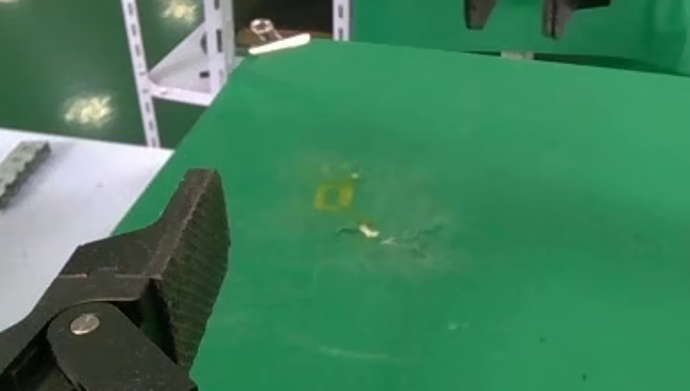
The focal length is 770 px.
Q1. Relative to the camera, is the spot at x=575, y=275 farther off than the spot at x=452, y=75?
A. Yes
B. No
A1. B. No

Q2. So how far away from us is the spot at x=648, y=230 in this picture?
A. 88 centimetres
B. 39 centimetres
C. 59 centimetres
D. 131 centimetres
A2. C. 59 centimetres

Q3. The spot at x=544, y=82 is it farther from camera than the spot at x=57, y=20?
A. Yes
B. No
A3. B. No

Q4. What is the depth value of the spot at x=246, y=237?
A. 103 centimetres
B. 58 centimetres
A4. B. 58 centimetres

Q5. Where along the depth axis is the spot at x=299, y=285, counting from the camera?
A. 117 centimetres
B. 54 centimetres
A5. B. 54 centimetres

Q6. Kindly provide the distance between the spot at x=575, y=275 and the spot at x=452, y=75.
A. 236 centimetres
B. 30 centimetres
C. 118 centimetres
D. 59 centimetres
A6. B. 30 centimetres

